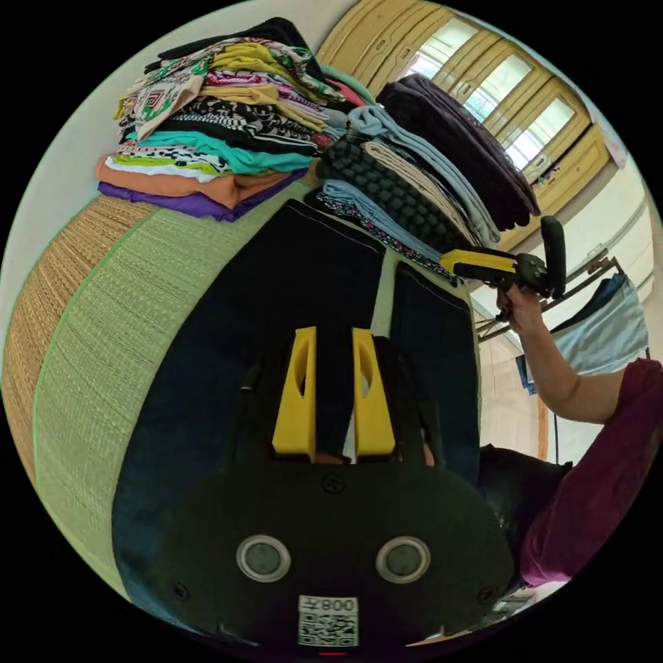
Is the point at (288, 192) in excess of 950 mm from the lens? nope
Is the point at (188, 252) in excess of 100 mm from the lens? yep
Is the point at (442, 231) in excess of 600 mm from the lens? nope
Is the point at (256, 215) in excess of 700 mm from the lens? nope
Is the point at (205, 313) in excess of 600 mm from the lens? nope
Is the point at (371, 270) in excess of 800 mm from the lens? nope
